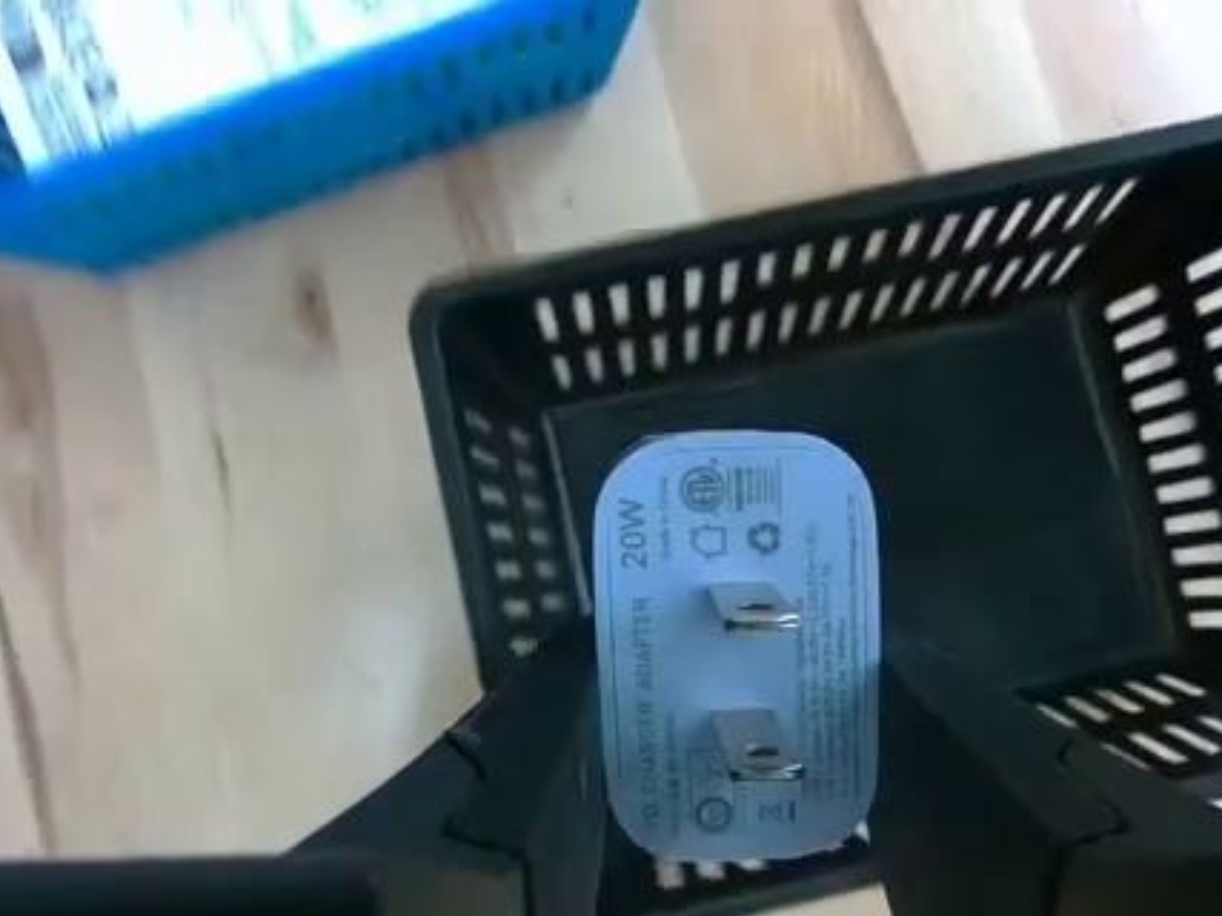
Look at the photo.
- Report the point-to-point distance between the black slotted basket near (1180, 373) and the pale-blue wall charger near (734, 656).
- Close to 15.1 centimetres.
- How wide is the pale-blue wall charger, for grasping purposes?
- Best guess: 2.8 centimetres.
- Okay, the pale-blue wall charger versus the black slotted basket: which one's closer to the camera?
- Closer: the pale-blue wall charger
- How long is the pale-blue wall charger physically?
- I'd put the pale-blue wall charger at 4.3 centimetres.
